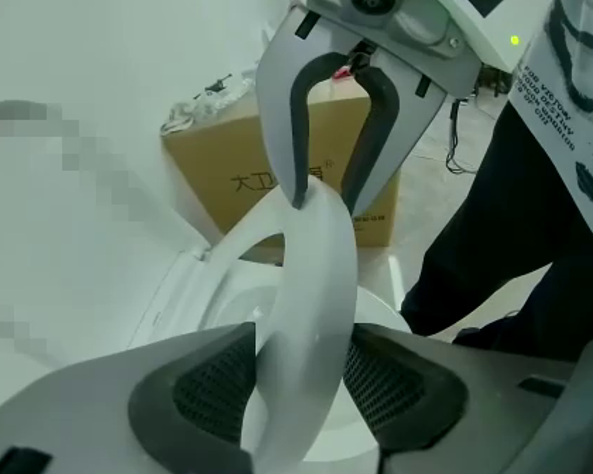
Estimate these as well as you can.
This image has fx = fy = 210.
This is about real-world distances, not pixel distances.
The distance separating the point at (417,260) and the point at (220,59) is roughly 143 cm.
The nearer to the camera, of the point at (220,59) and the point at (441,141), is the point at (220,59).
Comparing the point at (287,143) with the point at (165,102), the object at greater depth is the point at (165,102).
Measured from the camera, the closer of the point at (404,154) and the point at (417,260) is the point at (404,154).
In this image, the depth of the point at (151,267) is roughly 42 cm.
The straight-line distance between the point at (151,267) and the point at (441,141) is 181 cm.
